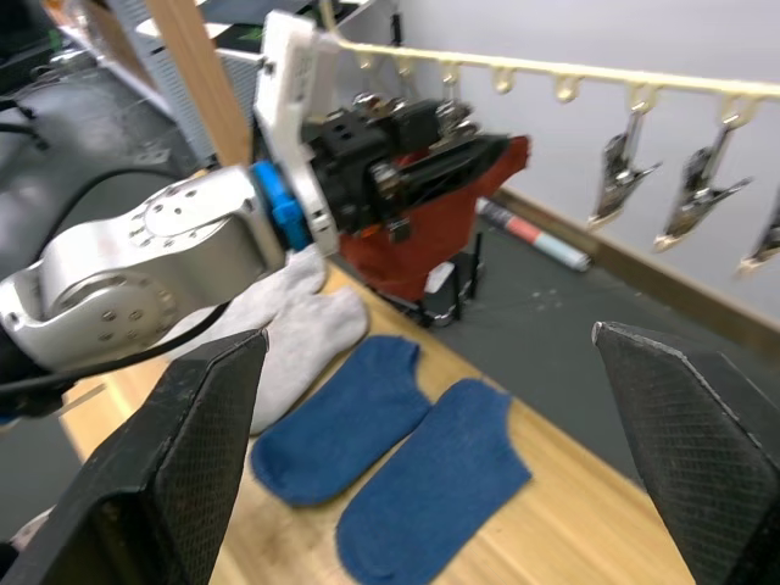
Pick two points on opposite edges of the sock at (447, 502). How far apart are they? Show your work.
Physical size ≈ 7.7 cm
Edges: (396, 453), (476, 530)
Apparent size = √((476 − 396)² + (530 − 453)²) = 111 px
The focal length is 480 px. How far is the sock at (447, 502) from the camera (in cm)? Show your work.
Depth = focal length × physical size / apparent size = 480 × 7.7 / 111 = 33.3 cm
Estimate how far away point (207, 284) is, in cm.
23.4
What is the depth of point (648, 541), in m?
0.312
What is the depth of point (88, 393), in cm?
44.2
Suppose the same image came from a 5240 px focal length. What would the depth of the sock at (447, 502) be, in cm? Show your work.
Depth = focal length × physical size / apparent size = 5240 × 7.7 / 111 = 363.5 cm
